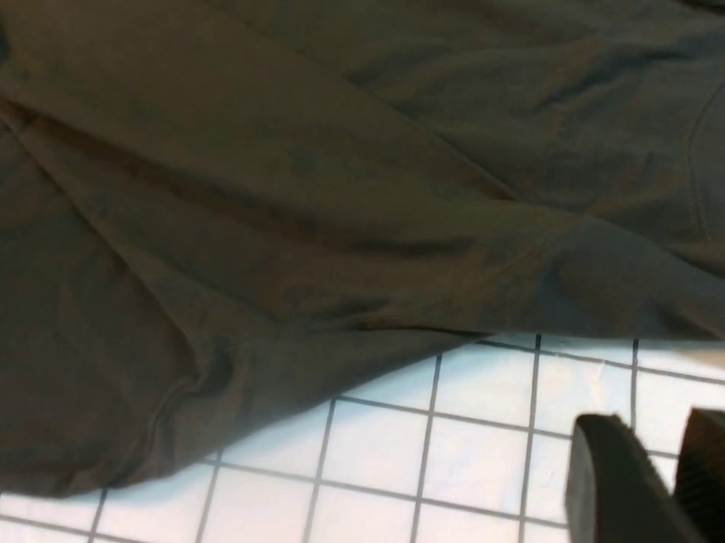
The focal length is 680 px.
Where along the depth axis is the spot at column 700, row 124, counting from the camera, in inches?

14.5 in

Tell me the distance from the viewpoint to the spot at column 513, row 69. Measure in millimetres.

389 mm

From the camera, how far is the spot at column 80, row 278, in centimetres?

36.0 cm

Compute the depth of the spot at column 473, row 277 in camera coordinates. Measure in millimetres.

335 mm

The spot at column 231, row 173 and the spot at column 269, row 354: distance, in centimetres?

10.7 cm

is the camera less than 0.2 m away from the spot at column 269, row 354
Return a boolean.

false

